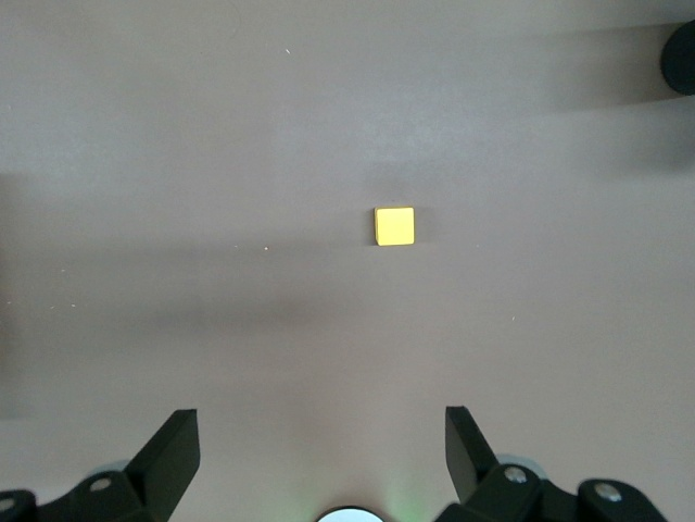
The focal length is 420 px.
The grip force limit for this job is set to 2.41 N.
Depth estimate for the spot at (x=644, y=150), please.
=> 0.597m
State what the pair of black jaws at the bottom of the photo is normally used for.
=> They are normally used for grasping and holding objects.
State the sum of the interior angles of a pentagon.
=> 540 degrees
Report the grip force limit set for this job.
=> The grip force limit is 2.41 N.
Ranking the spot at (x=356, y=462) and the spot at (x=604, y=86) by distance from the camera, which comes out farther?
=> The spot at (x=356, y=462)
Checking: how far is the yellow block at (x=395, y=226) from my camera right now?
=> 0.571m
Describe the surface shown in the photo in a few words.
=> A smooth, plain grey surface
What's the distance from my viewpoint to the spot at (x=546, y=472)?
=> 0.703m
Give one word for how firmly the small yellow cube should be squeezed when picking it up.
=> Gently
